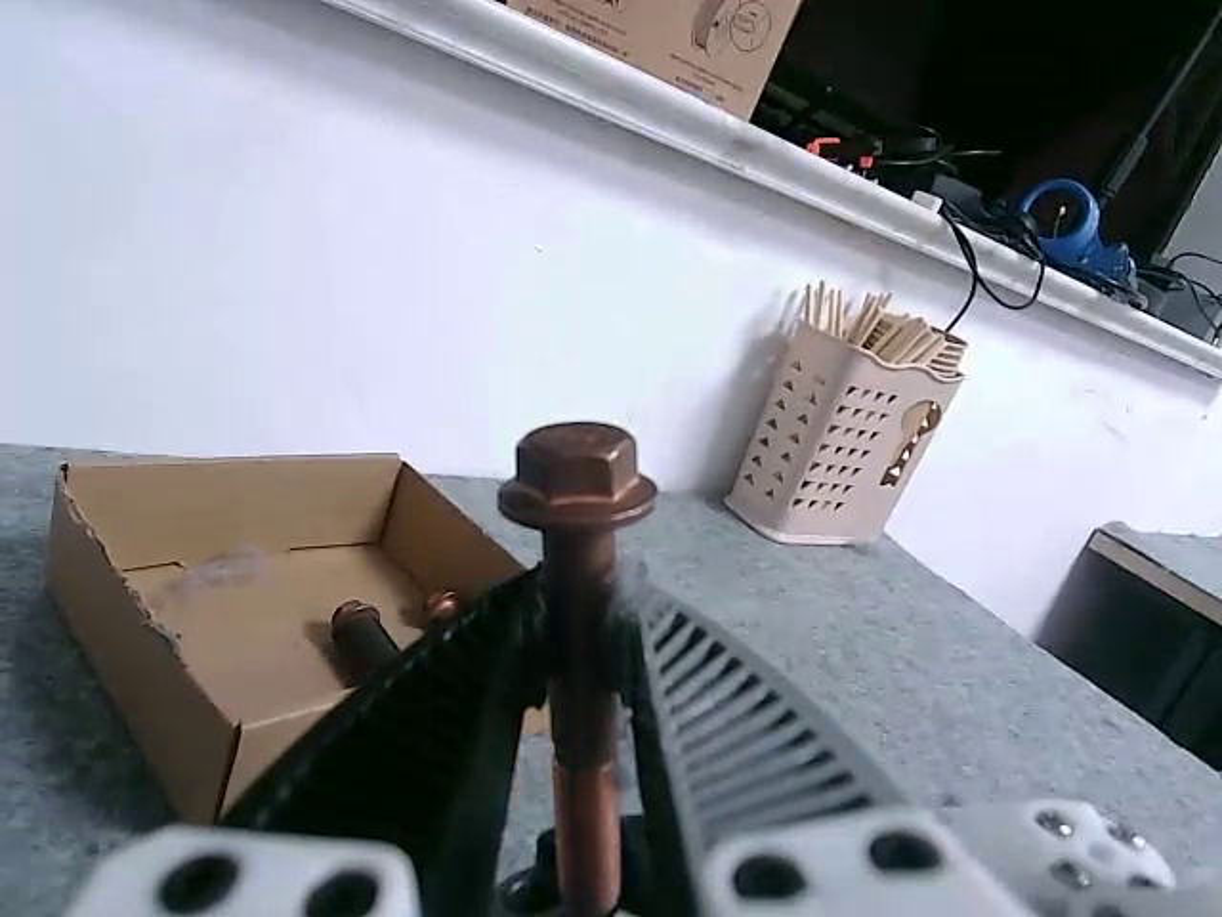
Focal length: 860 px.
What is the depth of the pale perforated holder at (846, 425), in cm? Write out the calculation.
Physical size ≈ 15.6 cm
Edge pixels: (802, 542), (876, 358)
Apparent size = √((876 − 802)² + (542 − 358)²) = 198 px
Distance = focal length × physical size / apparent size = 860 × 15.6 / 198 = 67.8 cm
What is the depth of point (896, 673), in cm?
52.3
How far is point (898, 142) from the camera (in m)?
0.705
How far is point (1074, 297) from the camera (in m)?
0.833
